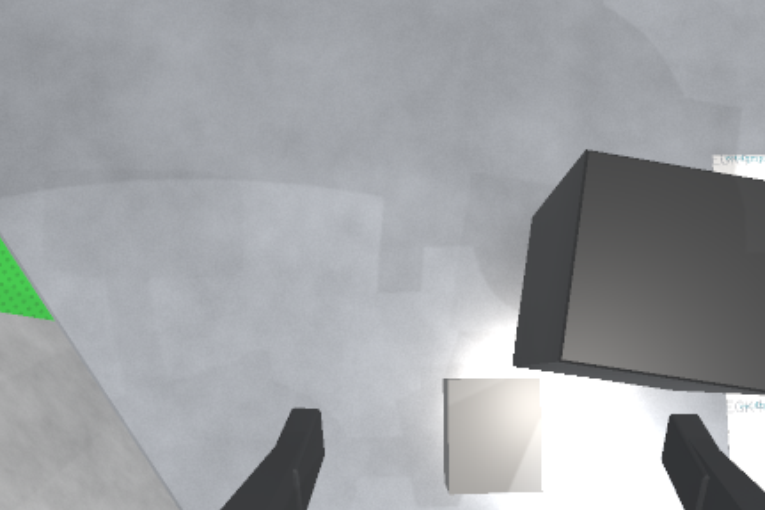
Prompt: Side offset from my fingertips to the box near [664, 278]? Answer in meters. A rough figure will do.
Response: Just about 0.05 m right.

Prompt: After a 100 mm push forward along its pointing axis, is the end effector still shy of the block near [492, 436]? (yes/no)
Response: no

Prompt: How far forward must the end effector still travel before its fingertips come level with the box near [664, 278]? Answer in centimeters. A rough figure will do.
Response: 4 cm.

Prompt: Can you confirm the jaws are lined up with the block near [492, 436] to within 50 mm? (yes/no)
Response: yes

